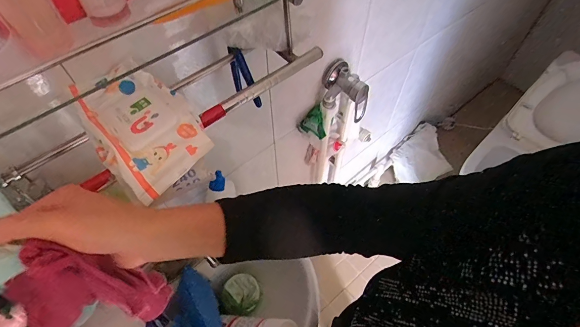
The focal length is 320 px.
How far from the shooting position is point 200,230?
0.32 metres

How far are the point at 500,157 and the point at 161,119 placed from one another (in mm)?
1784

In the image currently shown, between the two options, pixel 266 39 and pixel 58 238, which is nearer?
pixel 58 238

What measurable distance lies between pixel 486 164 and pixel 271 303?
144.9cm

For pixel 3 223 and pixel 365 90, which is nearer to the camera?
pixel 3 223

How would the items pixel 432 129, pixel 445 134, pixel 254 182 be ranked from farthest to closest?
pixel 445 134
pixel 432 129
pixel 254 182

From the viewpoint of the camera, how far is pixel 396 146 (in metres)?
1.73

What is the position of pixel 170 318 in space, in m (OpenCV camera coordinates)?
(-0.235, 0.302, 0.632)

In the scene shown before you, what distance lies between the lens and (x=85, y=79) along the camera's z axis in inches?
16.24

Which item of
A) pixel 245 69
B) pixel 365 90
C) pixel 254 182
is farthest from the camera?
pixel 254 182

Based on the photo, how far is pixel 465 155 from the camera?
2492 mm

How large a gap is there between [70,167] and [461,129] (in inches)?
95.83

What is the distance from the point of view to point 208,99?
0.75 meters

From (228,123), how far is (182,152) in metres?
0.55

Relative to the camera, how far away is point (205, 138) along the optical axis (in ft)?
1.20

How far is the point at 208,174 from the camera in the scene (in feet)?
1.30

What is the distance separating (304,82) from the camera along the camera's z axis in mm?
815

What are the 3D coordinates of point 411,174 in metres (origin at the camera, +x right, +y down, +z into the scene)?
(0.649, 0.058, 1.732)

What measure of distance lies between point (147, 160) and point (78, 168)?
19.0 centimetres

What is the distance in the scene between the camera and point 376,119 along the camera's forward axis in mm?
1426

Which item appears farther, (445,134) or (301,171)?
(445,134)

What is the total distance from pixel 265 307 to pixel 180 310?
0.736 ft

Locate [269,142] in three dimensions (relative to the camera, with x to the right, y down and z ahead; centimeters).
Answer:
(-5.8, -5.8, 90.2)
